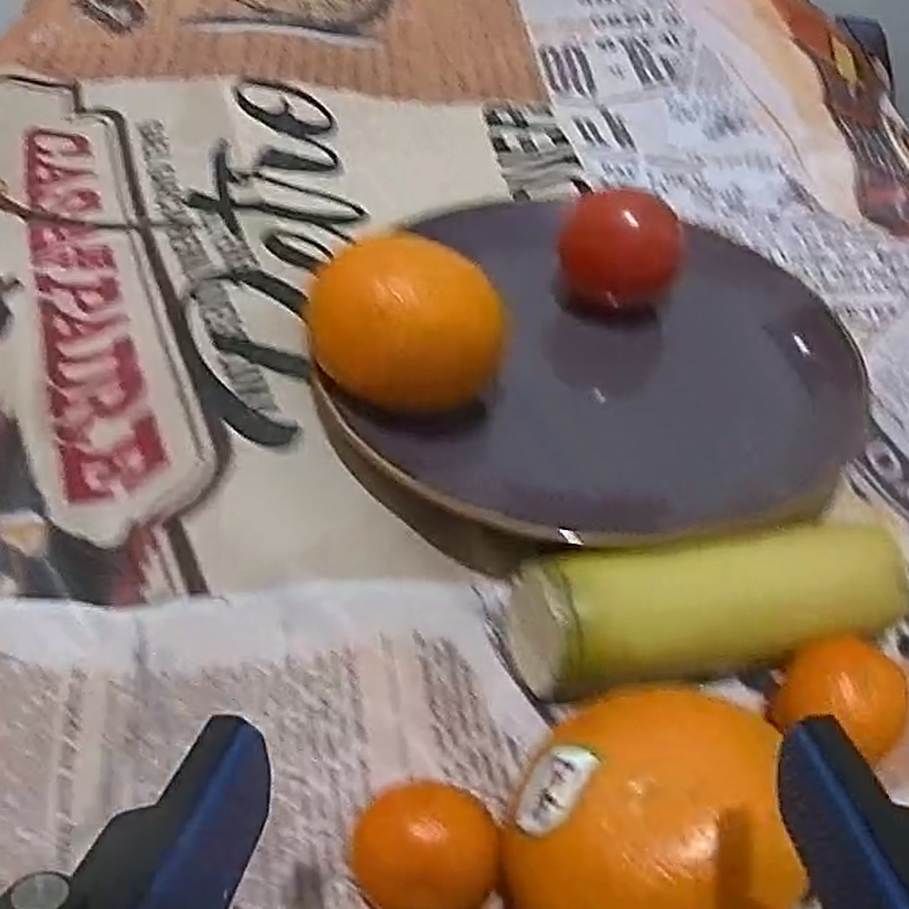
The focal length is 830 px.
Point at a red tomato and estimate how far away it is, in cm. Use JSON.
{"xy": [618, 247], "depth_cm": 28.7}
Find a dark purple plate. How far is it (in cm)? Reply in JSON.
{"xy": [715, 412], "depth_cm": 27.9}
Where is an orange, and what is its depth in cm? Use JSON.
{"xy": [648, 855], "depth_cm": 14.4}
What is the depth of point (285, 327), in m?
0.29
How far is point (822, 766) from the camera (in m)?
0.10
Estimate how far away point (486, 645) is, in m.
0.22
